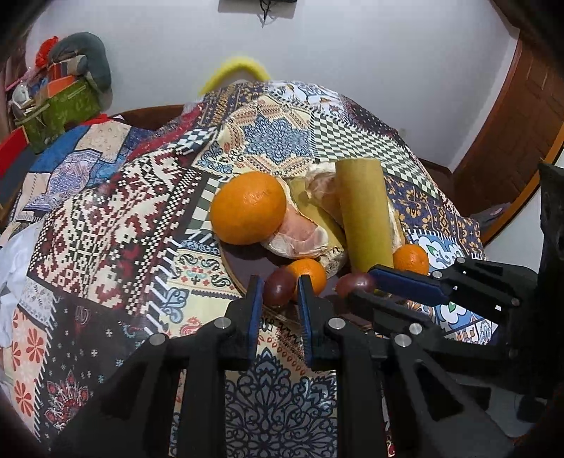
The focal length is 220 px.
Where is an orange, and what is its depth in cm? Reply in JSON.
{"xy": [247, 210], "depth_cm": 15.1}
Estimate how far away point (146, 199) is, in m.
0.178
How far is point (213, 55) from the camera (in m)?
0.893
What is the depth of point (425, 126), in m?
1.388
